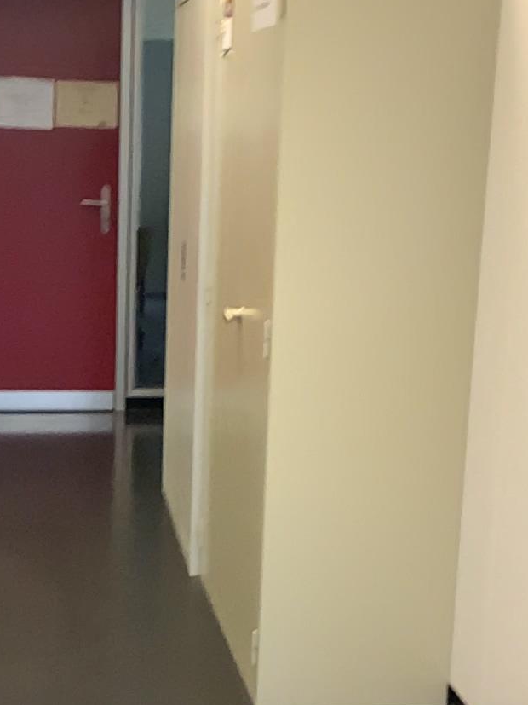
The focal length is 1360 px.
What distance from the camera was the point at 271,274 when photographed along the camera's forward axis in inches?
127

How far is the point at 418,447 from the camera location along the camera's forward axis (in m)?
3.38

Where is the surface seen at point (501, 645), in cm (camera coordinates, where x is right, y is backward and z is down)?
(56, -323, 69)

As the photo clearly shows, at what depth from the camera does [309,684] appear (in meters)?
3.44

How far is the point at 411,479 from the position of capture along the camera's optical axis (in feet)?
11.1

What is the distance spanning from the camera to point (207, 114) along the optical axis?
171 inches

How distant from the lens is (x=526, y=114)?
3076 mm

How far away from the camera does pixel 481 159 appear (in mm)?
3297

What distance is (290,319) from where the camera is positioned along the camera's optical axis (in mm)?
3249

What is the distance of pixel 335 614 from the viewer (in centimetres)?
342
